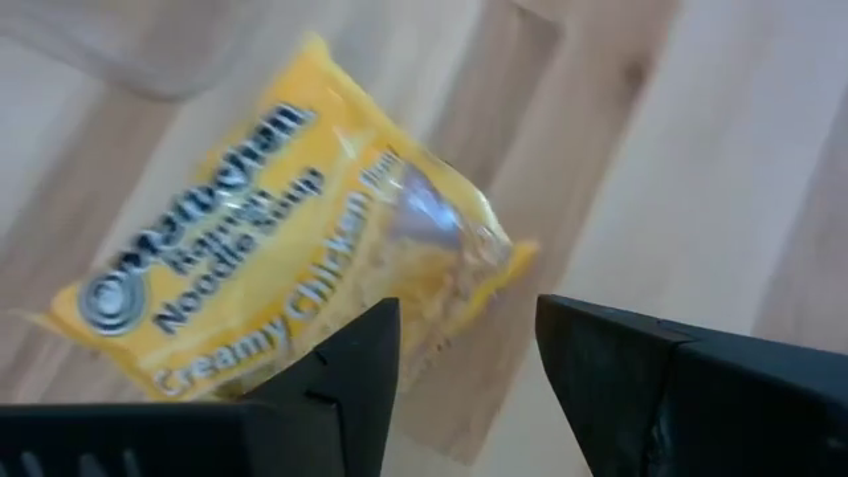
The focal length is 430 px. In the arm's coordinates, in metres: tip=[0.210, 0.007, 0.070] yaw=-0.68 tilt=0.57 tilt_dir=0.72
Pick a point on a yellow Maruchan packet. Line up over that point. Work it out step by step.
Yellow Maruchan packet: at (327, 220)
Where the gripper would land: (445, 321)
Offset right in the image ~ -0.040 m
Offset up in the image ~ 0.032 m
Image right, in the arm's axes = (cos(yaw), sin(yaw)) = (cos(-0.68), sin(-0.68)) = (0.778, -0.629)
Image up, in the arm's axes = (-sin(yaw), cos(yaw)) = (0.629, 0.778)
Move = offset right * image right + offset up * image up = -0.040 * (0.778, -0.629) + 0.032 * (0.629, 0.778) = (-0.011, 0.050) m
Target = tip + move = (0.210, 0.007) + (-0.011, 0.050) = (0.199, 0.057) m
Length of the move = sqrt((-0.011)**2 + 0.050**2) = 0.051 m
Lined up to begin with (within 0.02 m)? 0.051 >= 0.02, so no
